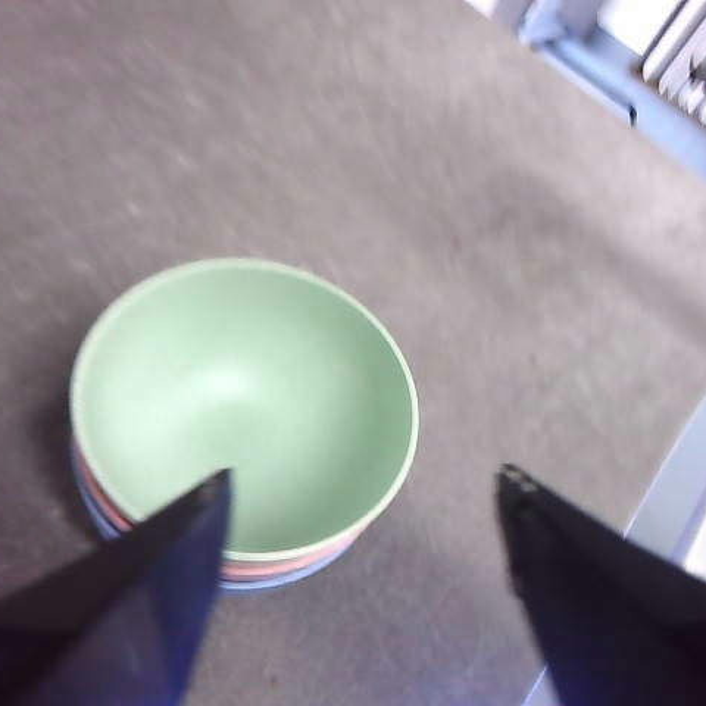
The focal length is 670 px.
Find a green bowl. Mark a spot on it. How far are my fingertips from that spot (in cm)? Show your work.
Where the fingertips would meet: pixel (366, 488), depth ≈ 13.3 cm
Green bowl: pixel (246, 366), depth ≈ 38.7 cm
Forward = object depth − fingertip depth = 38.7 − 13.3 = 25.4 cm
Right of the fingertips ≈ -7.0 cm
Down from the fingertips ≈ -1.9 cm
Distance = √(forward² + right² + down²) = √(25.4² + (-7.0)² + (-1.9)²) = 26.4 cm
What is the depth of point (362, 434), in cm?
35.0
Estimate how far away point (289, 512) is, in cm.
34.9
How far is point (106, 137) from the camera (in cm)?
53.8
